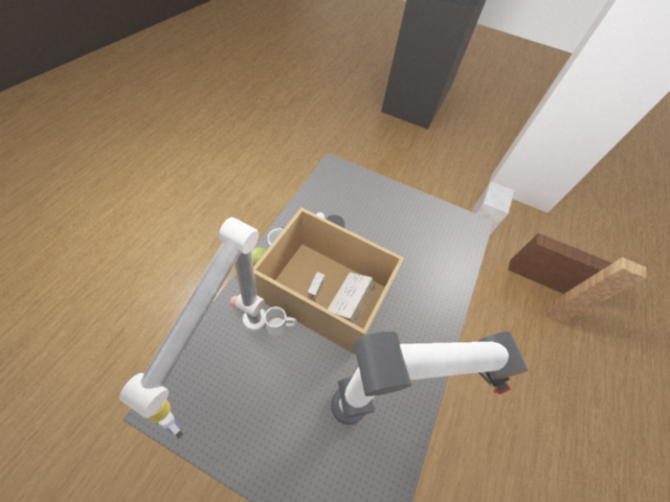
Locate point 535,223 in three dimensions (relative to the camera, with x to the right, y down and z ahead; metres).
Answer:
(1.500, -0.207, 2.506)

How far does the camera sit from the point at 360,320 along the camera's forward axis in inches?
47.86

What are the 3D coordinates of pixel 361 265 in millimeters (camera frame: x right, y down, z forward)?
(101, 53, 1261)

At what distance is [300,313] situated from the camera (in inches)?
43.55

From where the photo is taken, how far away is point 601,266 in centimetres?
193.3

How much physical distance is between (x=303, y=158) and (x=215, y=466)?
2.178 m

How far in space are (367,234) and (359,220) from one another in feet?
0.272

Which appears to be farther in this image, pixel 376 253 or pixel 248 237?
pixel 376 253

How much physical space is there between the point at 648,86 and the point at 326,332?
2.102m

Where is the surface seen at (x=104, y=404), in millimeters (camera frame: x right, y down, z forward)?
(-1130, 751, 1640)

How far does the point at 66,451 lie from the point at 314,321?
140.9cm

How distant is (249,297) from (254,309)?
0.056 meters

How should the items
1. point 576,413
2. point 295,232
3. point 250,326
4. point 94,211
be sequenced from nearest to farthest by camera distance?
1. point 250,326
2. point 295,232
3. point 576,413
4. point 94,211

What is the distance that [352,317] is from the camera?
112.8cm

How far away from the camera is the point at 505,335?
80.2 centimetres

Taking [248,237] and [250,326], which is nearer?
[248,237]

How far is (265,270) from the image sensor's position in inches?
44.33

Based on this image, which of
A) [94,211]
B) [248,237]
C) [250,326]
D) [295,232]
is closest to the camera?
[248,237]

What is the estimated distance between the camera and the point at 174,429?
819 millimetres

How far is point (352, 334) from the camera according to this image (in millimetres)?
1017

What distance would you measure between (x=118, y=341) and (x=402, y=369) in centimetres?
179.9

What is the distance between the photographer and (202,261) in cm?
209.7

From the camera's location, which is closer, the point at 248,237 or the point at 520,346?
the point at 248,237
